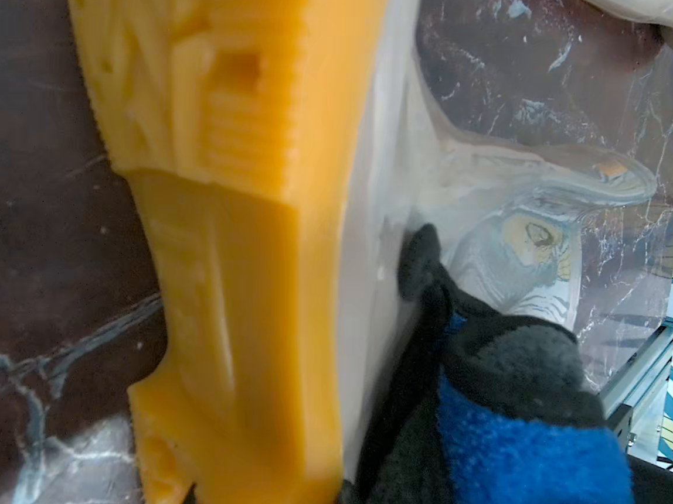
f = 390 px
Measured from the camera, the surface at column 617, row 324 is 0.456 metres away.
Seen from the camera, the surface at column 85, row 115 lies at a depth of 0.092 metres.
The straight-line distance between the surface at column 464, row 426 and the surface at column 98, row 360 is 0.096 metres.
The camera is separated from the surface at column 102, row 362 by 0.101 metres.
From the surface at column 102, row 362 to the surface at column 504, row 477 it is 0.104 metres.
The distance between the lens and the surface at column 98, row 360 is 0.100 metres.
